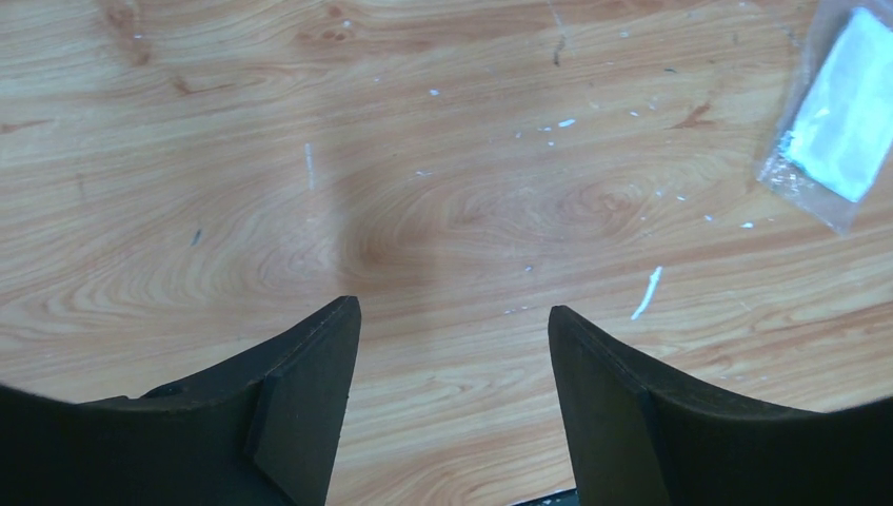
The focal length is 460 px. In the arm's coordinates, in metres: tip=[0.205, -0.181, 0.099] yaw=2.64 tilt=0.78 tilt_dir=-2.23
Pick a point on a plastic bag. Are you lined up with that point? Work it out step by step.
Plastic bag: at (829, 148)
Going straight down, the gripper lands at: (428, 275)
Error right in the picture: about 0.221 m
Error up in the picture: about 0.072 m
Picture right, in the arm's axes = (cos(yaw), sin(yaw)) = (cos(2.64), sin(2.64)) = (-0.877, 0.481)
Picture up, in the arm's axes = (-sin(yaw), cos(yaw)) = (-0.481, -0.877)
Move = error right * picture right + error up * picture up = 0.221 * (-0.877, 0.481) + 0.072 * (-0.481, -0.877) = (-0.228, 0.043) m
Goal = tip + move = (0.205, -0.181) + (-0.228, 0.043) = (-0.023, -0.138) m
Distance to move = sqrt((-0.228)^2 + 0.043^2) = 0.232 m
Lined up (within 0.02 m)? 0.232 >= 0.02, so no
